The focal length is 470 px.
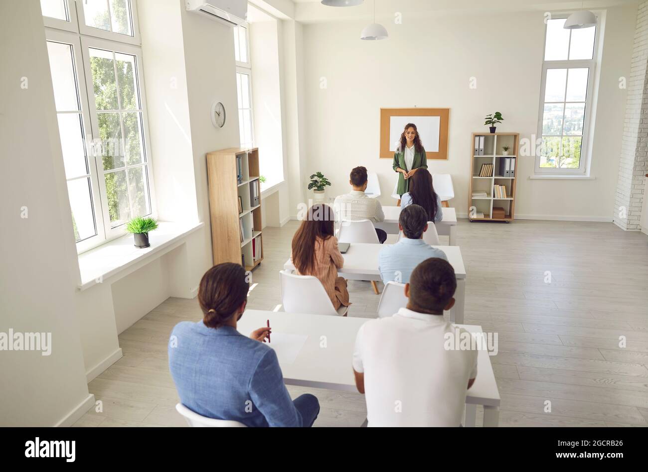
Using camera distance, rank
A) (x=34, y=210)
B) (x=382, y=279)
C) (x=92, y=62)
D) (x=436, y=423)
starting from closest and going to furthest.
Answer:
(x=436, y=423)
(x=34, y=210)
(x=382, y=279)
(x=92, y=62)

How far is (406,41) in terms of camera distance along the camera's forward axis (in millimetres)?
7465

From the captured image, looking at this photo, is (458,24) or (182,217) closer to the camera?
(182,217)

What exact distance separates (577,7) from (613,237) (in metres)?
3.34

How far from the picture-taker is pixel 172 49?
14.2 ft

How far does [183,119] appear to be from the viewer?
4.45m

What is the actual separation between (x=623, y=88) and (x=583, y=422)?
6153 millimetres

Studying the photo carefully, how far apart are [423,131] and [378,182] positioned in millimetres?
1125

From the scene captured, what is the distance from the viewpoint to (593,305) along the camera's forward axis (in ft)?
14.4

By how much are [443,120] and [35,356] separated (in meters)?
6.73

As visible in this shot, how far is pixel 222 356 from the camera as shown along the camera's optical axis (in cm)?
160

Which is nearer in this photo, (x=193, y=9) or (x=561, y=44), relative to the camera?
(x=193, y=9)

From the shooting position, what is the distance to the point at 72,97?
3545mm

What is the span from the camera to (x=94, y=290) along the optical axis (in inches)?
130

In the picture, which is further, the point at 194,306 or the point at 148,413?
the point at 194,306

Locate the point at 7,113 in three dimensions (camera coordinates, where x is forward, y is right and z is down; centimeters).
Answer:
(233, -158, -61)

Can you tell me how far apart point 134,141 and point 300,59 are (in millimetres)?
4124

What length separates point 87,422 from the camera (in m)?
2.80

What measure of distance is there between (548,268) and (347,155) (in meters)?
3.91

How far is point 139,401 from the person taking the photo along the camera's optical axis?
3023mm

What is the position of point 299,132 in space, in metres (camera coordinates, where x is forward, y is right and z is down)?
(7.77, -0.40, -1.72)

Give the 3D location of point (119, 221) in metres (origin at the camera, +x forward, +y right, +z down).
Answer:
(4.21, -1.84, -0.13)

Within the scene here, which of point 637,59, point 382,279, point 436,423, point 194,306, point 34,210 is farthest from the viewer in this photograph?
point 637,59
